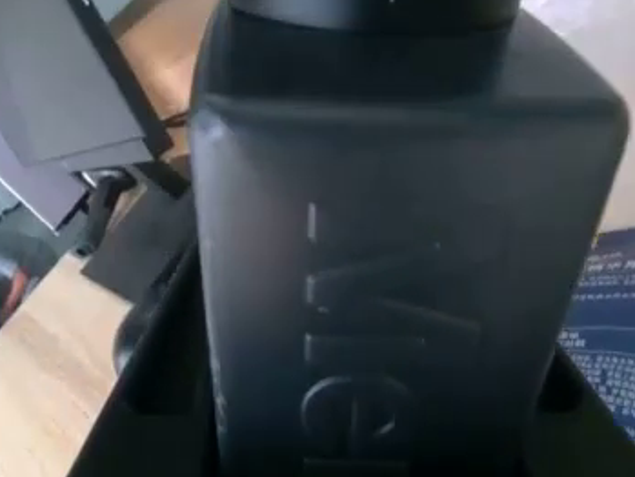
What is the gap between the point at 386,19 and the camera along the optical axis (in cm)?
5.8

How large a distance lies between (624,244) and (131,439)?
0.756 feet

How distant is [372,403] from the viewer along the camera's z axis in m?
0.066

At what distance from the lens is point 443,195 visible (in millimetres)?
52

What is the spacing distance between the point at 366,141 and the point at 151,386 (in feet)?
0.166

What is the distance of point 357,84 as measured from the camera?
0.052 m

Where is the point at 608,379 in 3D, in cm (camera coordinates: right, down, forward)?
(10.1, 4.9, 20.9)

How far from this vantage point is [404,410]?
66 millimetres

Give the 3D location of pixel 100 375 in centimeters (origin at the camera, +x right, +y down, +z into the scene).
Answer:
(-19.0, 12.1, 51.4)

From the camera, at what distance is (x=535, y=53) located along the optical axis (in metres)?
0.058

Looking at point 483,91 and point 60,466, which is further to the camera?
point 60,466

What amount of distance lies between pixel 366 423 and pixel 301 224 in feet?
0.088

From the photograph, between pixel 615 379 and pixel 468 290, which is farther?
pixel 615 379

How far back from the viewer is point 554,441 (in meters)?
0.078

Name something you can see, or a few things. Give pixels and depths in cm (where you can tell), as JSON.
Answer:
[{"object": "dark bottle", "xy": [404, 275], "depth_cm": 5.7}, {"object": "wooden counter", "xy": [48, 416]}, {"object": "monitor", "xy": [11, 39]}]

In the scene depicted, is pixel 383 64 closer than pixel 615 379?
Yes

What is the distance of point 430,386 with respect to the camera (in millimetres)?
65

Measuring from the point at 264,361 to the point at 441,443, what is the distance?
0.024 m
